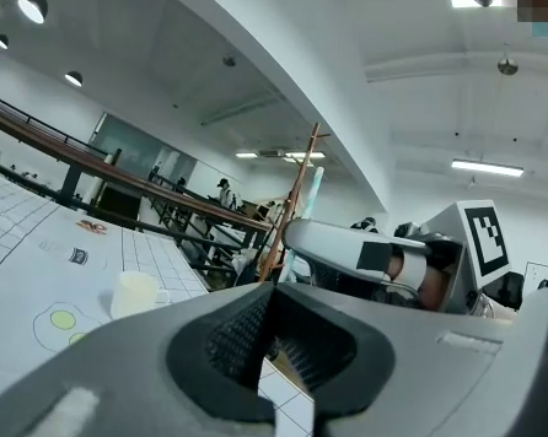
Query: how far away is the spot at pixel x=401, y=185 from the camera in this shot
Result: 386.6cm
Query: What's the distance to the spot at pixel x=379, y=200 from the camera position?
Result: 331.9cm
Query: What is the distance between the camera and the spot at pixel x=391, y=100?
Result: 231.1cm
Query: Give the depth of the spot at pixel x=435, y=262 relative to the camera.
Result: 11.6cm
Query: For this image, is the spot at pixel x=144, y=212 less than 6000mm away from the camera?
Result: Yes
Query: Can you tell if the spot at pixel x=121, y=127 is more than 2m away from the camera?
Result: Yes
